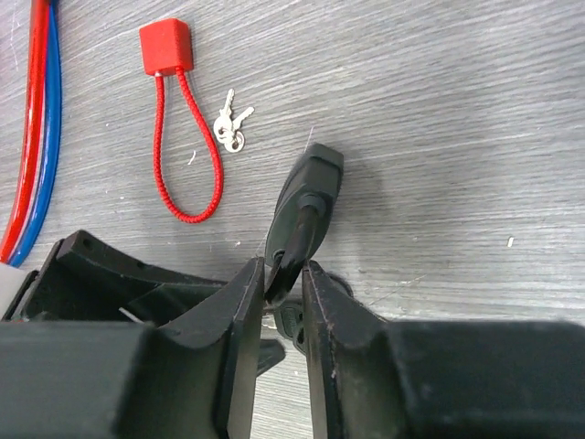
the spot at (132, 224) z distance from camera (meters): 0.306
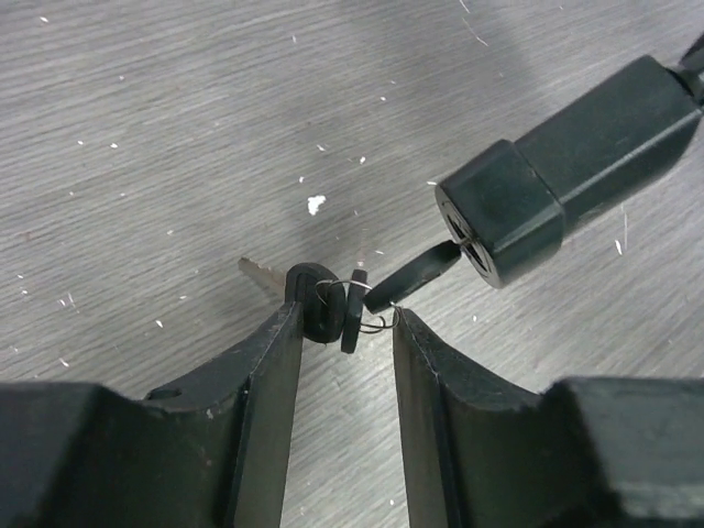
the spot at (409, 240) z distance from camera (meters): 0.210
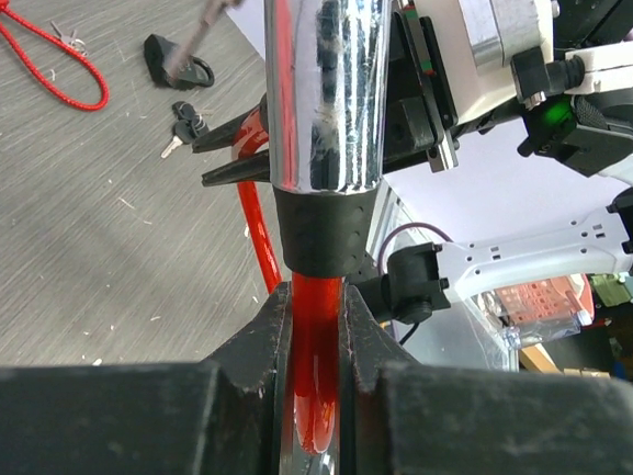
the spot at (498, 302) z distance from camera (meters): 1.031
